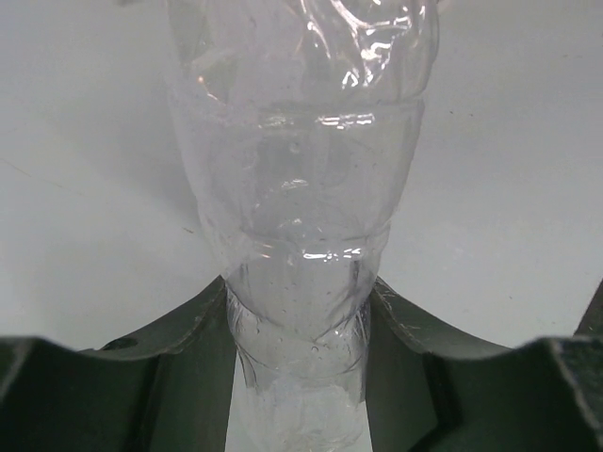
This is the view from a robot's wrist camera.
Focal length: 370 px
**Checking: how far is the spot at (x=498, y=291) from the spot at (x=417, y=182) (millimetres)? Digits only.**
79

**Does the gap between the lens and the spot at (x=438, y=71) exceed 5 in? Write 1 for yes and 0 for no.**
1

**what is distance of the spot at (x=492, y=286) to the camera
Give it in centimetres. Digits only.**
20.3

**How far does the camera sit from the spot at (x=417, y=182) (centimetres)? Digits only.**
23.2

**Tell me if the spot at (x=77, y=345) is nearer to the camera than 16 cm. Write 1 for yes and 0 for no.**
0

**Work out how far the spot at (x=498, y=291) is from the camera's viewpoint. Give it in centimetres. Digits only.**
20.2

